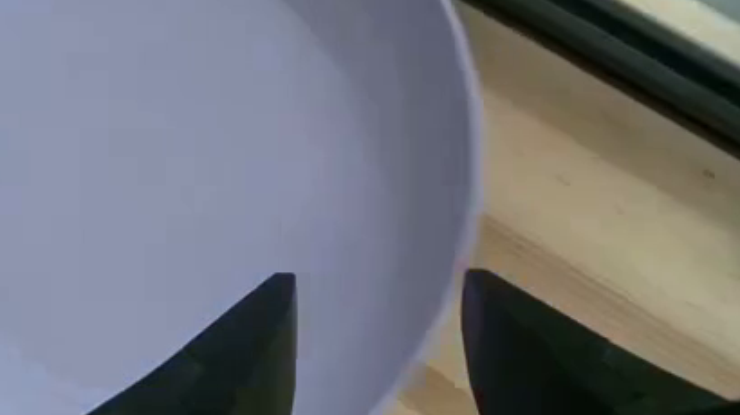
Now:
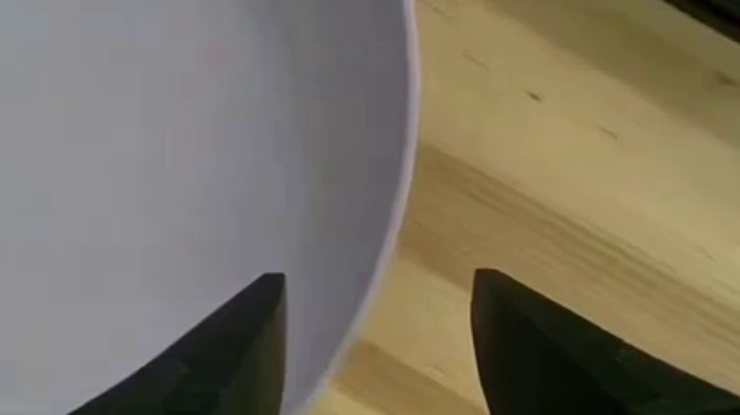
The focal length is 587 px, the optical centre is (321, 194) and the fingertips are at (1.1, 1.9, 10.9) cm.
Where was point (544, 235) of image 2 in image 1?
[565, 285]
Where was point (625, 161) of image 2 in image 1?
[631, 232]
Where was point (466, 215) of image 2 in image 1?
[503, 266]
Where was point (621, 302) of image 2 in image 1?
[627, 340]
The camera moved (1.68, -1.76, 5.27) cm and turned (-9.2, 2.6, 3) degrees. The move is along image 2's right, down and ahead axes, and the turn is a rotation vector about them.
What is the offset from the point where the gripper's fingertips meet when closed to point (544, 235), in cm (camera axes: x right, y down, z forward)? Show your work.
In image 1: (565, 285)
Lens distortion: small
Without the rotation = (565, 285) rotated by (9.2, -2.6, -3) degrees = (534, 177)
Disparity in y = 177 - 235 = -58 px
Pixels from centre = 177 - 194 = -17 px
Depth = (focal length · move down - pixels from centre · move ahead) / disparity = (587 · (-1.76) - (-17) · 5.27) / (-58) = (-1033.12 - (-89.59)) / (-58) = -943.53 / (-58) = 16.3 cm
Right of the camera = (x - centre x) · depth / focal length = (544 - 321) · 16.3 / 587 = 6.2 cm
Down from the camera = (y - centre y) · depth / focal length = (235 - 194) · 16.3 / 587 = 1.1 cm
From the fingertips = (right, down, depth) - fingertips = (6.2, 1.1, 16.3) - (1.1, 1.9, 10.9) = (5.1, -0.8, 5.4) cm
Would closing now pinch that exact spot? no
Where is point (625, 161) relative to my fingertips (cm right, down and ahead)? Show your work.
In image 1: (631, 232)
Lens distortion: small
Without the rotation = (631, 232) rotated by (9.2, -2.6, -3) degrees = (598, 122)
Disparity in y = 122 - 161 = -39 px
Pixels from centre = 122 - 194 = -72 px
Depth = (focal length · move down - pixels from centre · move ahead) / disparity = (587 · (-1.76) - (-72) · 5.27) / (-39) = (-1033.12 - (-379.44)) / (-39) = -653.68 / (-39) = 16.8 cm
Right of the camera = (x - centre x) · depth / focal length = (625 - 321) · 16.8 / 587 = 8.7 cm
Down from the camera = (y - centre y) · depth / focal length = (161 - 194) · 16.8 / 587 = -0.9 cm
From the fingertips = (right, down, depth) - fingertips = (8.7, -0.9, 16.8) - (1.1, 1.9, 10.9) = (7.6, -2.8, 5.9) cm
Would closing now pinch that exact spot? no
